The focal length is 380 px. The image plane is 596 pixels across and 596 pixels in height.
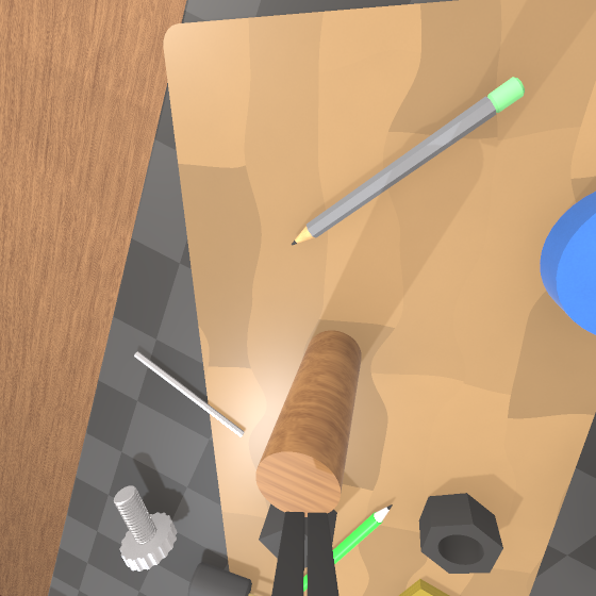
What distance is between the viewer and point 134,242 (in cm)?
21.2

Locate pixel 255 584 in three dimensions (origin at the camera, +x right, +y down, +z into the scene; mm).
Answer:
(-34, 231, 308)

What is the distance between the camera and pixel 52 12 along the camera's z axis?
0.949 meters

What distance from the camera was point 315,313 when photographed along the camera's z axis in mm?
202

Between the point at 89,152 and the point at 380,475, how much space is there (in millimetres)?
1171

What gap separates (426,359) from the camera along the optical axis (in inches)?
7.77

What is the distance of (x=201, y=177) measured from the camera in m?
0.188

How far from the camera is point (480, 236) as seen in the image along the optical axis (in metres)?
0.169

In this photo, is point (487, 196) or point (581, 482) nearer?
point (487, 196)

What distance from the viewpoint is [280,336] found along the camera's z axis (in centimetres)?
21.2

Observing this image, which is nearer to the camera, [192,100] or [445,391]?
[192,100]

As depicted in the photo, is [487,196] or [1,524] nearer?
[487,196]

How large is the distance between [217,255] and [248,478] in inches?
6.23

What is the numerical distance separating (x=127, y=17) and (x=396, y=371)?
110.6cm

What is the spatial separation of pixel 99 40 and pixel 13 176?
50.4cm

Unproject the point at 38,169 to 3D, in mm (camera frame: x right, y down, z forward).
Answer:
(-767, -380, 1130)

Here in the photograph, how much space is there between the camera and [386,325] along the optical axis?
195 millimetres
